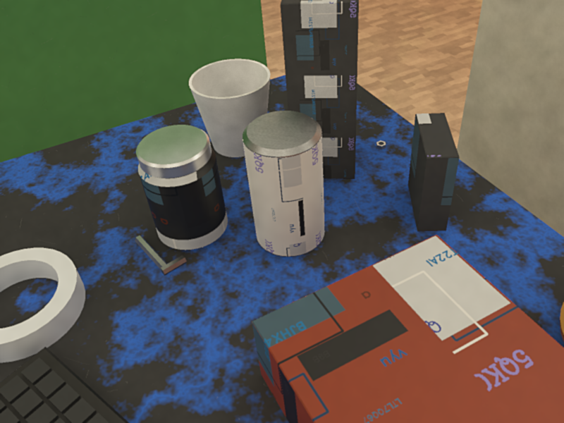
Of the can at (285,181) and point (244,212), the more remote from the camera is point (244,212).
Of the box at (324,74) and point (226,65), the more remote from the camera is point (226,65).
The distance from the camera to the hex key at (158,259) is 0.505 m.
The estimated depth of the jar at (182,186) from the camera is 0.464 m.
Relative to the camera, point (359,330) sits at a depth of 0.357 m.
Looking through the camera, point (221,55) is about 0.995 m away.
